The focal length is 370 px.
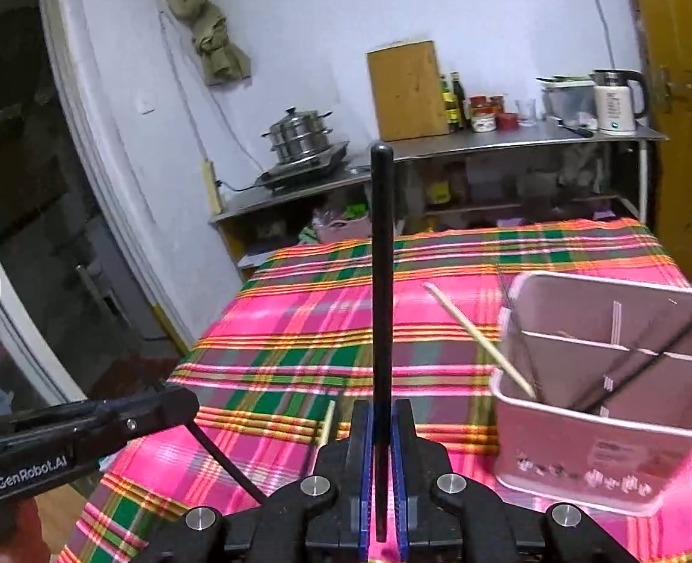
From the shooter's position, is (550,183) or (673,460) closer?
(673,460)

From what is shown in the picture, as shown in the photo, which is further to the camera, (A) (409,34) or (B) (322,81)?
(B) (322,81)

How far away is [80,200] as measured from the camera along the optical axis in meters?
2.259

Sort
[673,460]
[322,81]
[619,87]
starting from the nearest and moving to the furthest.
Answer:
[673,460]
[619,87]
[322,81]

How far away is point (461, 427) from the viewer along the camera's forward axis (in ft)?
0.991

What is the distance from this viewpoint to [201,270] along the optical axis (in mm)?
1488

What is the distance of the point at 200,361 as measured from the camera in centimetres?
53.3

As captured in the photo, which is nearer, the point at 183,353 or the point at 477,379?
the point at 477,379

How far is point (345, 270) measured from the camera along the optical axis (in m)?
0.647

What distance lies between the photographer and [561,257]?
0.481 metres

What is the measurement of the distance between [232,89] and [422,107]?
37.70 inches

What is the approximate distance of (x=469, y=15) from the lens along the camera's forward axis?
48.11 inches

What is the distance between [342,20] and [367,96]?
15.67 inches

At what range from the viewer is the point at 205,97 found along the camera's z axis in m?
1.472

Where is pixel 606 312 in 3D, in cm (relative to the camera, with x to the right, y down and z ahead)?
(18.1, 1.7, 21.2)

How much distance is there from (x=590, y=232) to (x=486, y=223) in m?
1.072

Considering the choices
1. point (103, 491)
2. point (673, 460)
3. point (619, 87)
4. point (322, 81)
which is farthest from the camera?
point (322, 81)

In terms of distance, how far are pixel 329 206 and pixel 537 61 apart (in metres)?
1.110

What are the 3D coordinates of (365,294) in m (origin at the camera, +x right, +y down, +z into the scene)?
(0.028, 0.019, 0.545)

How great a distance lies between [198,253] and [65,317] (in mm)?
2095

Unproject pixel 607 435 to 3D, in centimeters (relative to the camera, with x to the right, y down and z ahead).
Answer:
(14.6, 8.3, 15.7)

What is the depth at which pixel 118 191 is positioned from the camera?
116.5 cm

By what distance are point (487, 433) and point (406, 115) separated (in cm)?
148.7
